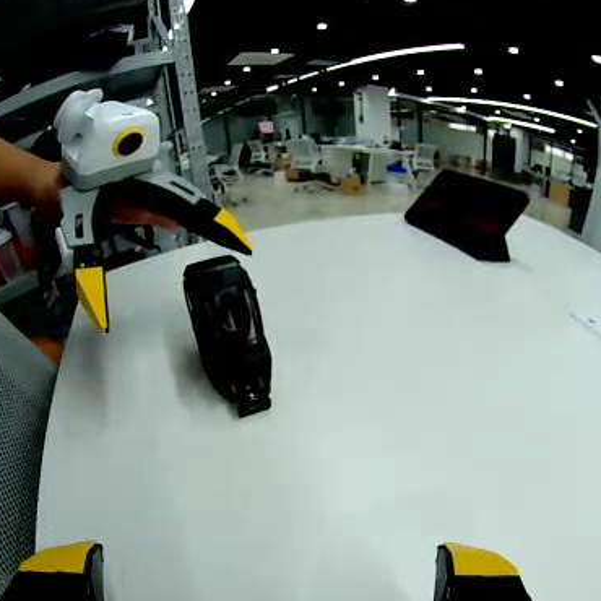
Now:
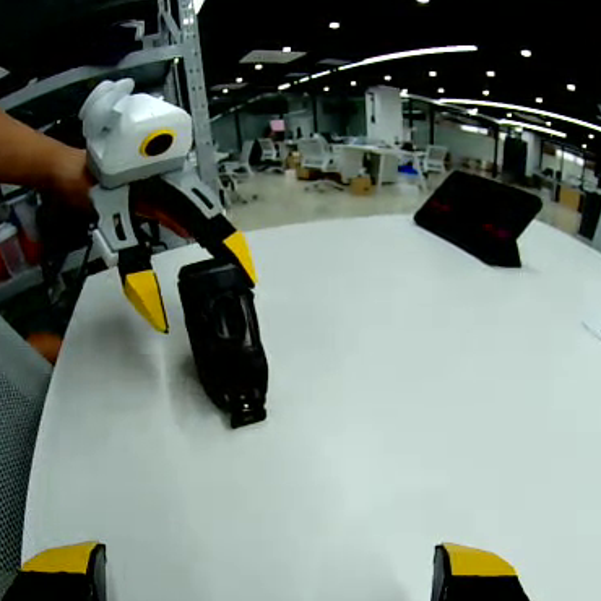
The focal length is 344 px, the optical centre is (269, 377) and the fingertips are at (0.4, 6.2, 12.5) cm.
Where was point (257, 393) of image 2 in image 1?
[262, 383]
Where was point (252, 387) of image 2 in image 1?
[257, 377]
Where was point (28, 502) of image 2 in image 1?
[39, 503]
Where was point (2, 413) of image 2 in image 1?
[9, 411]
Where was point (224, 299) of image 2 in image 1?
[229, 295]
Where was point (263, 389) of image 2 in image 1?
[268, 379]
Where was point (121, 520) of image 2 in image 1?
[122, 521]
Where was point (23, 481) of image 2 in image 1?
[33, 482]
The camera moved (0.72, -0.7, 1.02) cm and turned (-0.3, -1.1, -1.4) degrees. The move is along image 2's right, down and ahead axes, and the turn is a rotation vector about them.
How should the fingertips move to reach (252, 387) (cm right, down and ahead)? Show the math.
In image 1: (257, 377)
Lens distortion: small
Without the rotation = (257, 377) rotated by (0.3, 1.1, 1.4) degrees = (264, 375)
Parallax in x = 264 − 252 = 12 px
Pixels from centre = 264 − 269 = -5 px
Depth = (focal length × move right − pixels from centre × move ahead) / parallax = (344 × 0.72 − (-5) × 1.02) / 12 = (247.68 − (-5.1)) / 12 = 252.78 / 12 = 21.1 cm
Right of the camera = (x − centre x) × depth / focal length = (252 − 269) × 21.1 / 344 = -1.0 cm
Down from the camera = (y − centre y) × depth / focal length = (387 − 377) × 21.1 / 344 = 0.6 cm
From the fingertips = (right, down, depth) − fingertips = (-1.0, 0.6, 21.1) − (0.4, 6.2, 12.5) = (-1.4, -5.6, 8.6) cm
Would the fingertips close on that exact spot? no
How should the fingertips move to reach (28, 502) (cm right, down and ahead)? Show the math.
In image 1: (39, 503)
Lens distortion: too large to triangulate
Depth by eye ≈ 17.6 cm
Right of the camera ≈ -15.9 cm
Down from the camera ≈ 8.3 cm
From the fingertips = (right, down, depth) − fingertips = (-15.9, 8.3, 17.6) − (0.4, 6.2, 12.5) = (-16.3, 2.1, 5.1) cm
Would the fingertips close on that exact spot? no
